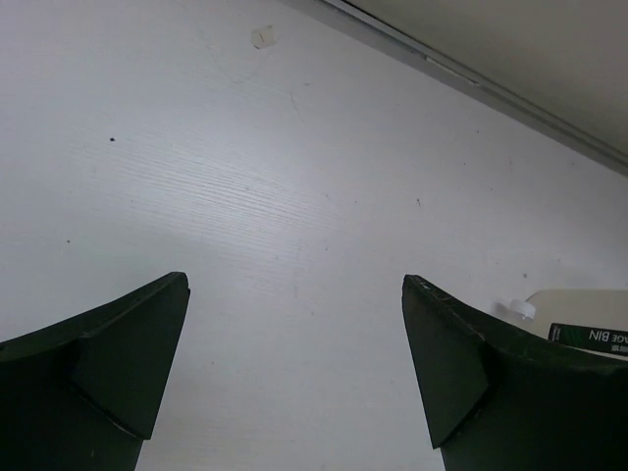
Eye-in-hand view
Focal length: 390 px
Of point (389, 191) and point (569, 196), the camera is closer to point (389, 191).
Of point (465, 105) and point (125, 267), the camera is closer to point (125, 267).
A string stretched from point (569, 196) to point (389, 191) would measure 13 inches.
The camera is separated from point (48, 87) by 14 inches.
Measured from the camera, point (56, 152) is 14 inches away.
Measured from the camera, point (57, 26) is 14 inches away.
The actual distance between point (56, 152) and point (465, 105) is close to 19 inches.
